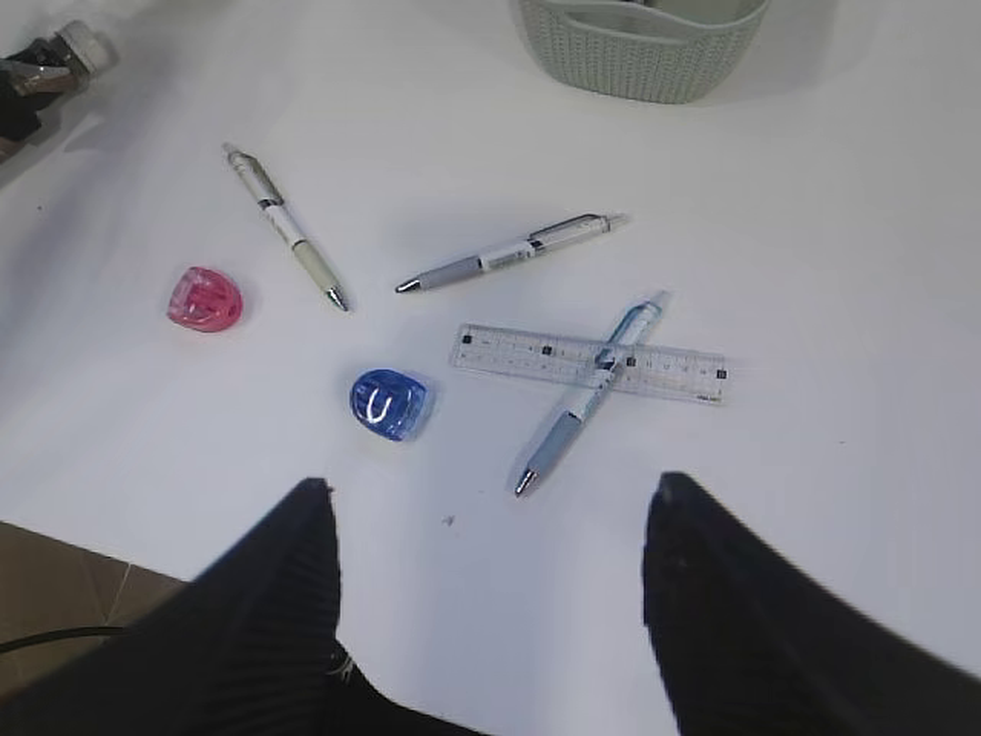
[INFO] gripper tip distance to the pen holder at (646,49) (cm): 37.4
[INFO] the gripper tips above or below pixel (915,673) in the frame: above
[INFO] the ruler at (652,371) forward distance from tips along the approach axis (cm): 28.1
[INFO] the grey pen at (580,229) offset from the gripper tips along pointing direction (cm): 34.9
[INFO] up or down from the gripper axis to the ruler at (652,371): down
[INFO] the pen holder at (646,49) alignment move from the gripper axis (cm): 9.8 to the right, then 4.5 up
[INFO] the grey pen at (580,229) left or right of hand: right
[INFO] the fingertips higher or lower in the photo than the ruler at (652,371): lower
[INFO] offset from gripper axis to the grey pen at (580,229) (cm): 6.4 to the right, then 5.7 down
